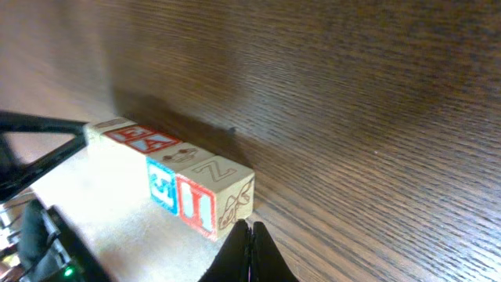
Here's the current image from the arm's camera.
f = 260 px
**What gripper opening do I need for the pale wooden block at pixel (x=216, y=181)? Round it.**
4 cm

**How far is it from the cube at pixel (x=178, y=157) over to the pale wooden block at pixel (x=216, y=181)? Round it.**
4 cm

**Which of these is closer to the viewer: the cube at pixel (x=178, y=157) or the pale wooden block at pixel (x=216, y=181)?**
the pale wooden block

